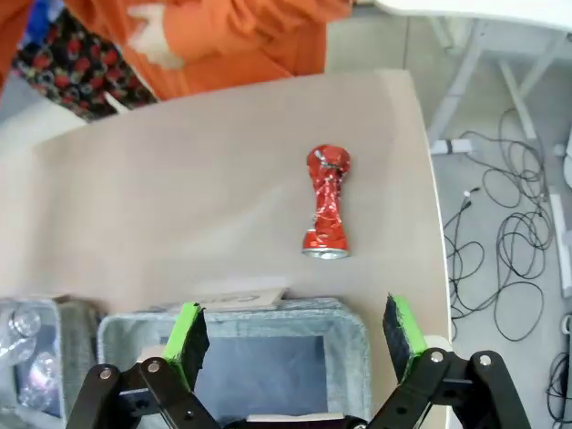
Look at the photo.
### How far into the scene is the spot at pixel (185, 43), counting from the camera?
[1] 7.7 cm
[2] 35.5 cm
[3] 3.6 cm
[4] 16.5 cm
[2]

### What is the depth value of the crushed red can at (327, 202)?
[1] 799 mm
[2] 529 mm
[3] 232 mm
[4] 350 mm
[4]

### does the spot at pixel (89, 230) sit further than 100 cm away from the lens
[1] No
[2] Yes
[1]

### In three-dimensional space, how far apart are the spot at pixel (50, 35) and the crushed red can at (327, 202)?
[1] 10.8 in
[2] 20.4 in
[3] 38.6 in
[3]

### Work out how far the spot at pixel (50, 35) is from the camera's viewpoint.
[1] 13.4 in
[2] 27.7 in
[2]

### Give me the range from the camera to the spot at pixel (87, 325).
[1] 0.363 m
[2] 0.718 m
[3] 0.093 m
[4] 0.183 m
[1]

